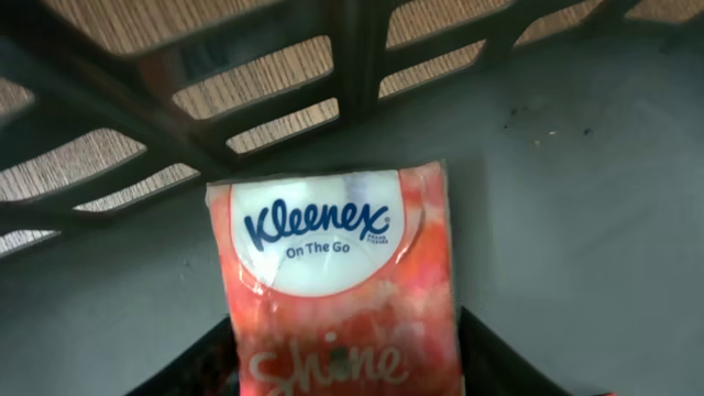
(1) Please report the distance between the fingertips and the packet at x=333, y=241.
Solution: 3.4 cm
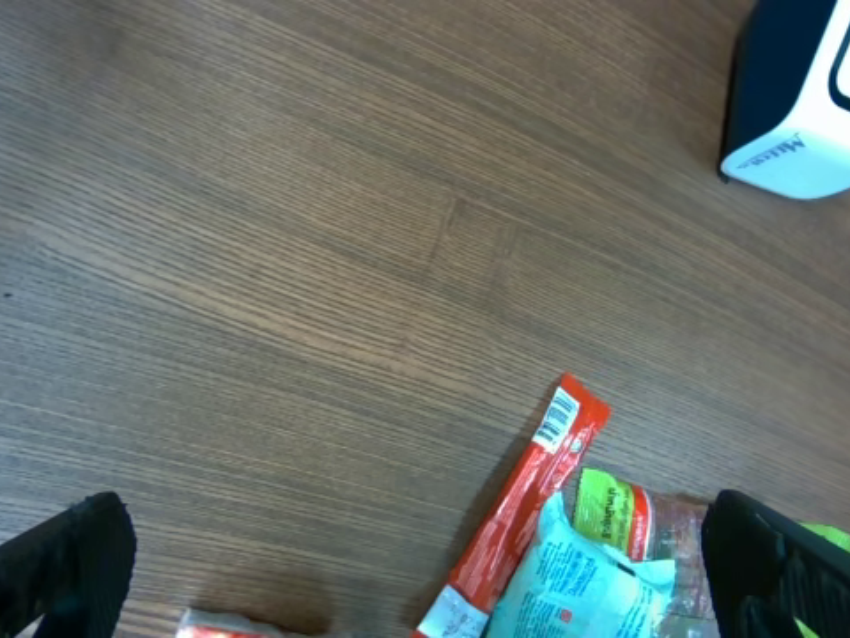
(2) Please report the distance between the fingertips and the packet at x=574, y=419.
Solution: 22.8 cm
